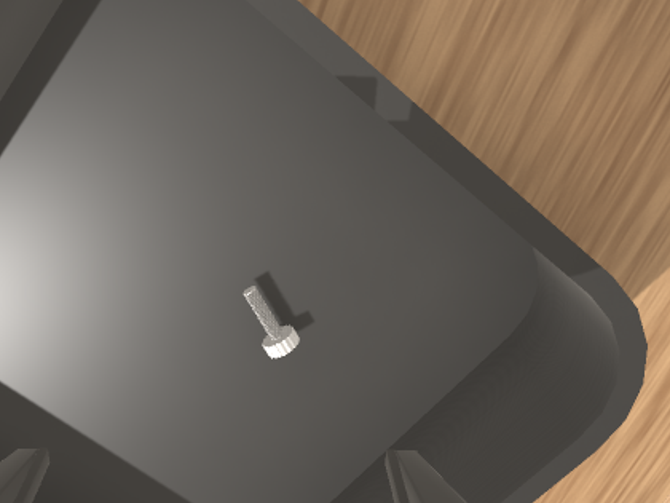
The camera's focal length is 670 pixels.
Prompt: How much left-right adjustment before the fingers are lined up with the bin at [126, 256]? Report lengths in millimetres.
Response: 45 mm to the left

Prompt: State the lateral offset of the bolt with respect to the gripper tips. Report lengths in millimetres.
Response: 15 mm to the right

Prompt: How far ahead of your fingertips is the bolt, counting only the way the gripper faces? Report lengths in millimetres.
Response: ~116 mm

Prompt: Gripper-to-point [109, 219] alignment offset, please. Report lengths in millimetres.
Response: 50 mm to the left / 9 mm up

